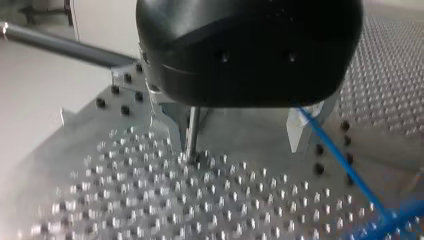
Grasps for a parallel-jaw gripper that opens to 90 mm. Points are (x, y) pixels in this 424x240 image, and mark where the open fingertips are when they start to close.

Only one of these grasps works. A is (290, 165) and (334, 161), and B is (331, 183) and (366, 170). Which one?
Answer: B

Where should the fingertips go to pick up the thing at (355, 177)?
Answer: [[335, 177], [358, 169]]

